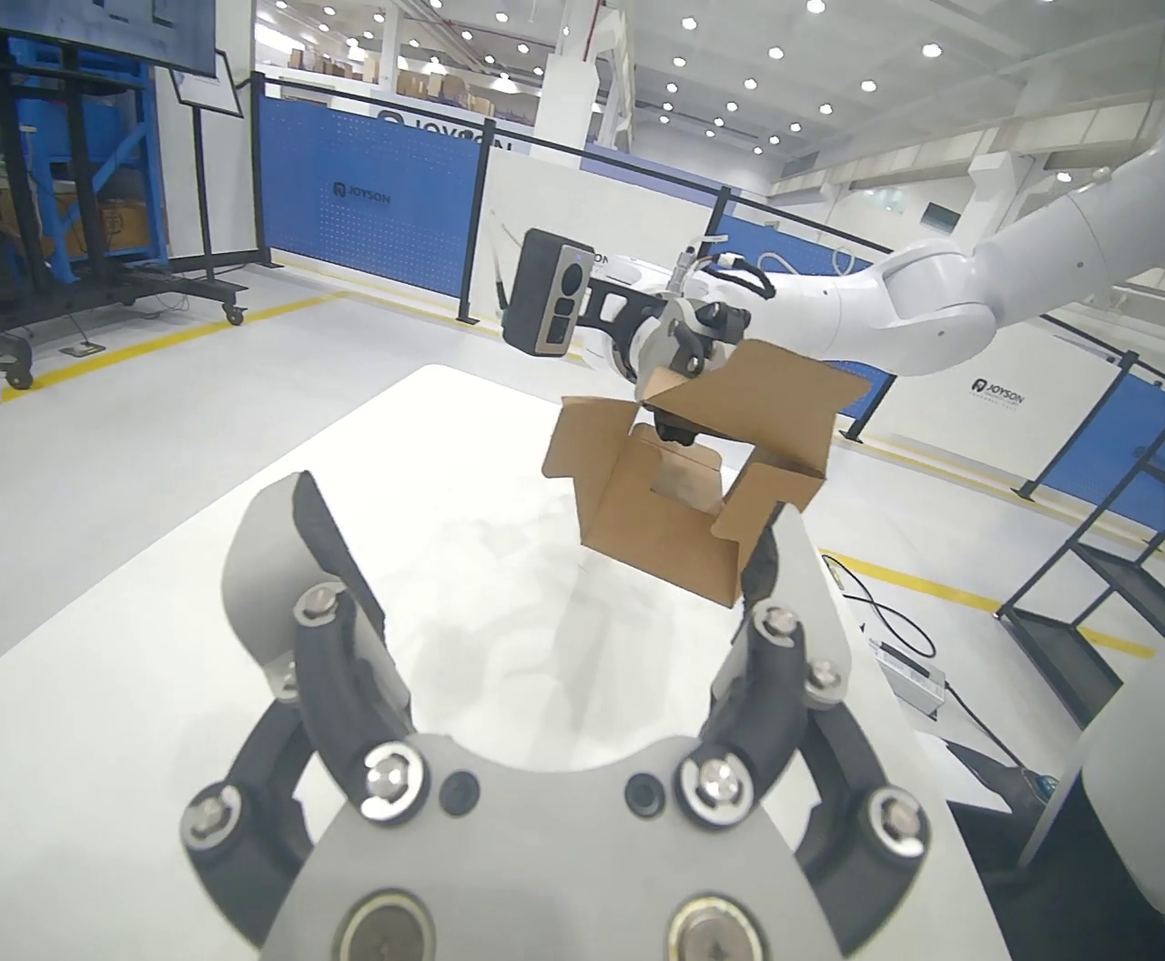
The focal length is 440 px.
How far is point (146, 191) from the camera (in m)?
2.034
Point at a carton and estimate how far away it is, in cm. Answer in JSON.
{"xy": [653, 505], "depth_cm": 20.0}
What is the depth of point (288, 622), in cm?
8.1
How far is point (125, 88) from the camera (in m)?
1.598
